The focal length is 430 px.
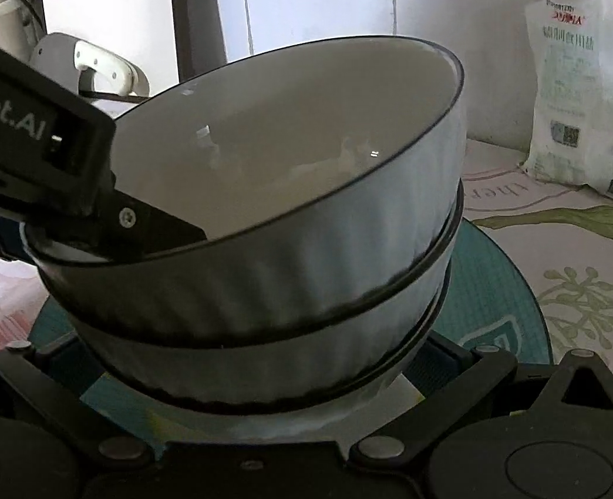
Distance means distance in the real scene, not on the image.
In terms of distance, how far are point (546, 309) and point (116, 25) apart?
485 millimetres

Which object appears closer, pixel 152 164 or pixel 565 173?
pixel 152 164

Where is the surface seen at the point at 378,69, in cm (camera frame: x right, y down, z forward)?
(2.4, -5.6, 12.7)

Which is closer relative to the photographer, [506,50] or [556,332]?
[556,332]

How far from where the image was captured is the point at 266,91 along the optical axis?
0.148m

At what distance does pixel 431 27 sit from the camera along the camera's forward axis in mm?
317

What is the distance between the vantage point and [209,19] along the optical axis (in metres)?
0.413

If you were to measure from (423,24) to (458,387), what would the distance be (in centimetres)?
32.9

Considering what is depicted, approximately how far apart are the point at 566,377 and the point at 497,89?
0.313 metres

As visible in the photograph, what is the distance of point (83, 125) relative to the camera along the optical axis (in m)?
0.070

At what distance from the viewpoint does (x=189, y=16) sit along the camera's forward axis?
1.374 ft

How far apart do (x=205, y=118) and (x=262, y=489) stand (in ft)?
0.427

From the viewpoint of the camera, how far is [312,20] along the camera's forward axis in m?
0.364

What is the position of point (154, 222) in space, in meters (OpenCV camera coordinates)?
(-0.034, -0.006, 0.094)

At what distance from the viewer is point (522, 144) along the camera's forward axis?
33.8cm

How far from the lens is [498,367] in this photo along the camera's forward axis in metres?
0.083

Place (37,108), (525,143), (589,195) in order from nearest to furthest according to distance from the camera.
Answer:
(37,108), (589,195), (525,143)

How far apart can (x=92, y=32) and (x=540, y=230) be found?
511 millimetres

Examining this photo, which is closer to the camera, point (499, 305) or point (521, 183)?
point (499, 305)

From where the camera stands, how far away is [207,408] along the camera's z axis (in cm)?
8.6

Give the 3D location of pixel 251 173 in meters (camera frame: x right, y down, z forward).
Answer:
(-0.019, -0.027, 0.152)

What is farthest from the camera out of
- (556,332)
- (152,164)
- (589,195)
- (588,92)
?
(589,195)
